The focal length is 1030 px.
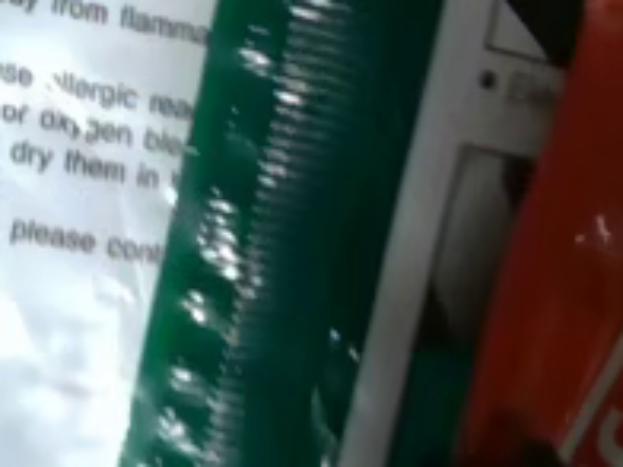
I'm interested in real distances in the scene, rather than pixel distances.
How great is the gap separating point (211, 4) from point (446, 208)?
0.091 feet

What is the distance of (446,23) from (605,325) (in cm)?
3.1

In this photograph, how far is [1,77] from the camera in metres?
0.097

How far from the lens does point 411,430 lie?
98mm

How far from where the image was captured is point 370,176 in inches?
3.67

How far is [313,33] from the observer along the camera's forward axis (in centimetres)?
9.1

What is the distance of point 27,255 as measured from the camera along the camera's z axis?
0.100 meters

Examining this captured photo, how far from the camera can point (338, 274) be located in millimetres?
95

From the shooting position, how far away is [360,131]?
0.092m

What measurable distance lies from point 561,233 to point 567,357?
0.037ft

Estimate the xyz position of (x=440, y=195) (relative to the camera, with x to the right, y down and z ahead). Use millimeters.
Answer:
(12, -4, 93)

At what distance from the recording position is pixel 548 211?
9.1 centimetres

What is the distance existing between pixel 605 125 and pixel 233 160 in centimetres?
3.4

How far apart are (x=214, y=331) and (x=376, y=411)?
17 millimetres

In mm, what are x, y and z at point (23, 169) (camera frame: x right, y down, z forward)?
(-26, -6, 98)

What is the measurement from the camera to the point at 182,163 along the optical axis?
96 mm

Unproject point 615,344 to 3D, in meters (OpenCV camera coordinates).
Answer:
(0.028, 0.010, 0.092)
